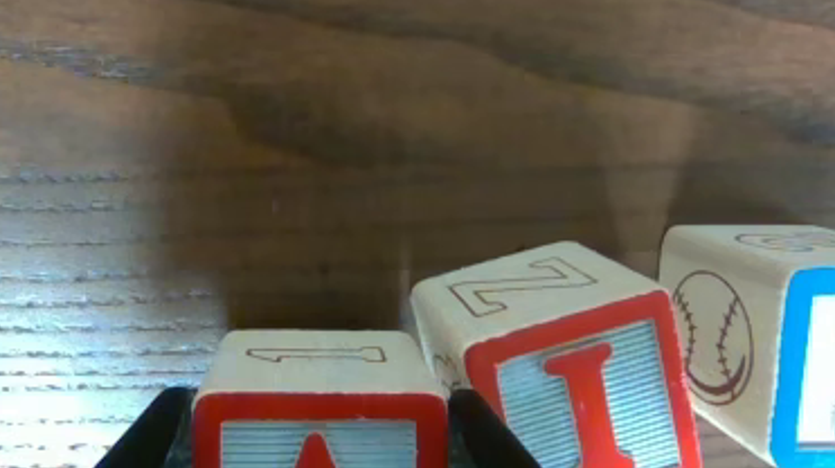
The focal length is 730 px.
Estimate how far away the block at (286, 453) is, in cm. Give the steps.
Actual size ≈ 2.9 cm
Edges: (194, 453), (446, 453)
Size in pixels = 446 - 194 = 252 px
Depth = focal length × actual size / size in pixels = 730 × 2.9 / 252 = 8.4 cm
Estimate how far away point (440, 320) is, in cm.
10.5
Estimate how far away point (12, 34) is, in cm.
11.3
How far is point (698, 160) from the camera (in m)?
0.126
